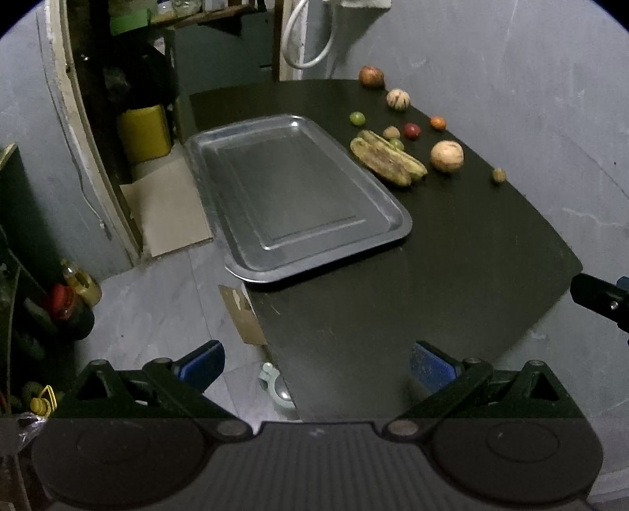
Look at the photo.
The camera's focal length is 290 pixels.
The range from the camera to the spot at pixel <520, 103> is 12.9 inches.
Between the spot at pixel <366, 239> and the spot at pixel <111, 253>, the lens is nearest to the spot at pixel <366, 239>.
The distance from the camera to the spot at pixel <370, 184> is 14.8 inches.
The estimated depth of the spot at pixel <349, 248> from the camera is 12.3 inches.
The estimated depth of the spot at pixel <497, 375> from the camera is 3.4 inches.
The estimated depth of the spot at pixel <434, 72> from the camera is 18.2 inches.
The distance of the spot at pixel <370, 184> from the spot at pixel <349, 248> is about 4.6 inches.
